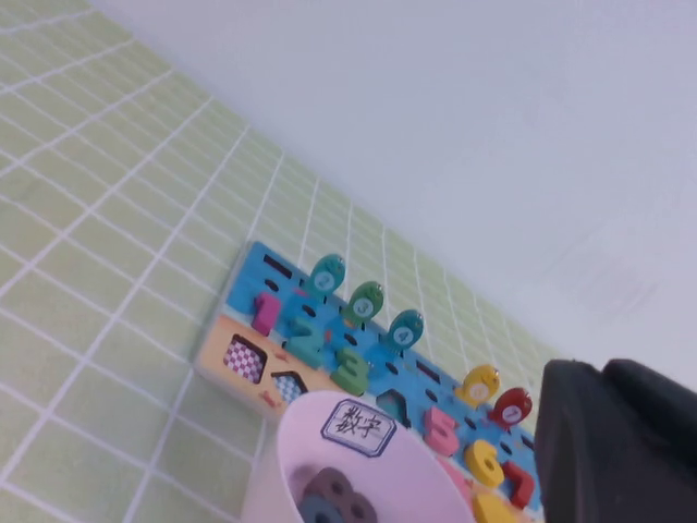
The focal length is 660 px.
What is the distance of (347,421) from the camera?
34.0 cm

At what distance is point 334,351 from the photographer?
0.459 metres

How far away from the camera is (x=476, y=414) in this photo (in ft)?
1.744

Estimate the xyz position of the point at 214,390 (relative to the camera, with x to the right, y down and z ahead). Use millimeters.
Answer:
(-72, 65, 351)

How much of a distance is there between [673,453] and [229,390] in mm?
299

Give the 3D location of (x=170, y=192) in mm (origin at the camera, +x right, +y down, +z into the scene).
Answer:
(-133, -56, 491)

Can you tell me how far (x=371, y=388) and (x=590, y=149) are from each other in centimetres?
42.2

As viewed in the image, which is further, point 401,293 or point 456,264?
point 456,264

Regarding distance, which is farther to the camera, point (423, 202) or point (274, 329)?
point (423, 202)

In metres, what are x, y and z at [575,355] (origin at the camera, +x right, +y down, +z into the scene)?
(0.281, 0.110, 0.832)

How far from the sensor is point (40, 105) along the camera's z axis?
0.467 metres

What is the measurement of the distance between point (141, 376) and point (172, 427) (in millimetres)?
31

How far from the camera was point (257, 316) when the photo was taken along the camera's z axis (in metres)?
0.417

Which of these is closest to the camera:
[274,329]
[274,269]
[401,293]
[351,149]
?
[274,329]

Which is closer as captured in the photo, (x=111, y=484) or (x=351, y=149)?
(x=111, y=484)

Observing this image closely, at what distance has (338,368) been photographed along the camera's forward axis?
1.417 ft

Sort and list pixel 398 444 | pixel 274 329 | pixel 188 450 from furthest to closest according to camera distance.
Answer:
pixel 274 329
pixel 398 444
pixel 188 450

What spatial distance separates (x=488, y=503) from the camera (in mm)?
420

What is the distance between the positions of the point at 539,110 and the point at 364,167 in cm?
19.7

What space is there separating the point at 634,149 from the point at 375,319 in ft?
1.230

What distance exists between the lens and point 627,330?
82.3 centimetres

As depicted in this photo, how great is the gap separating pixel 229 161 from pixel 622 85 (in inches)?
16.24

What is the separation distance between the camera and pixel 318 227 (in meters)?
0.630
